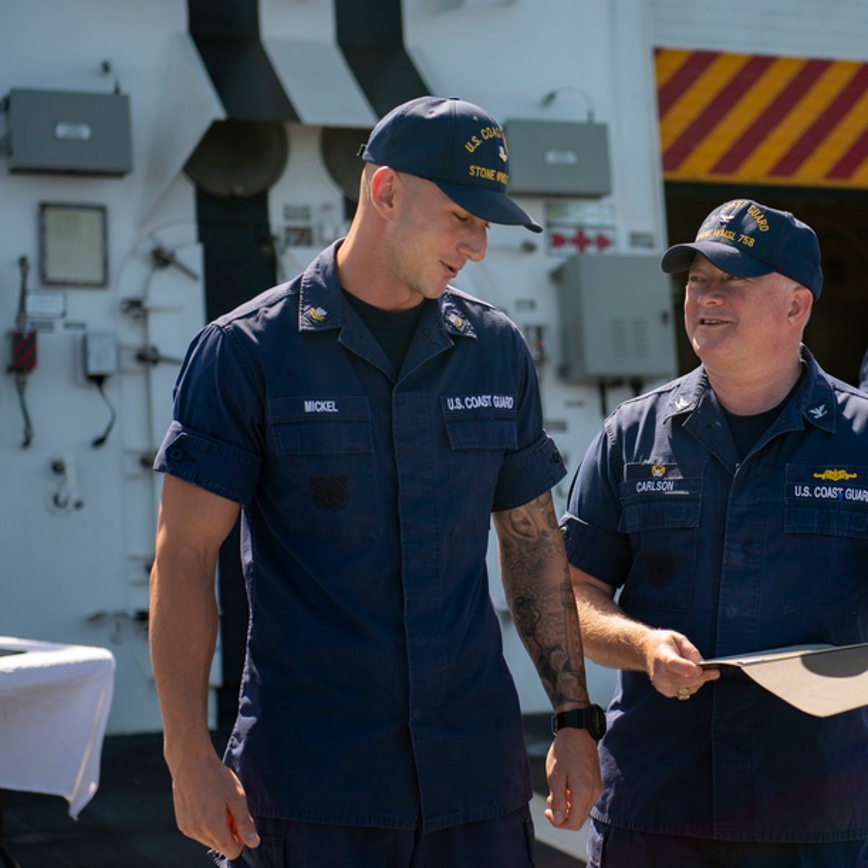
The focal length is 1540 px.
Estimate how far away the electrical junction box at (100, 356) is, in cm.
639.5
